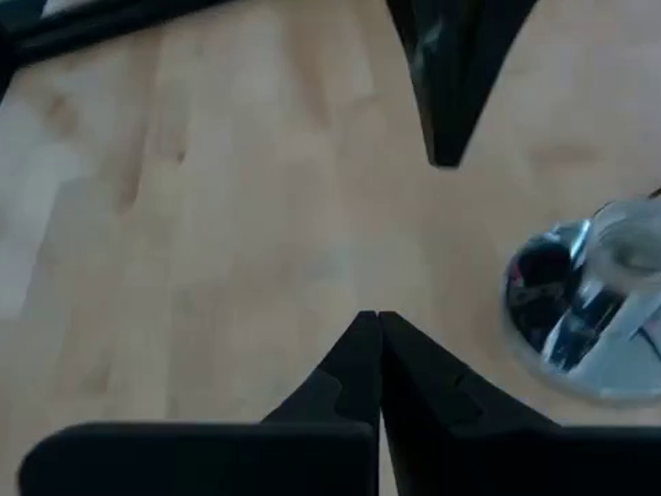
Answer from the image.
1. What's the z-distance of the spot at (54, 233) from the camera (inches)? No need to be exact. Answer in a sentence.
The spot at (54, 233) is at a depth of 15in.
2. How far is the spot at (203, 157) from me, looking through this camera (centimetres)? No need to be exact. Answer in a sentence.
The spot at (203, 157) appears at a camera distance of 38cm.
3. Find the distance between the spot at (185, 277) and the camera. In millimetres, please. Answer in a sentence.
From the lens, the spot at (185, 277) is about 319mm away.
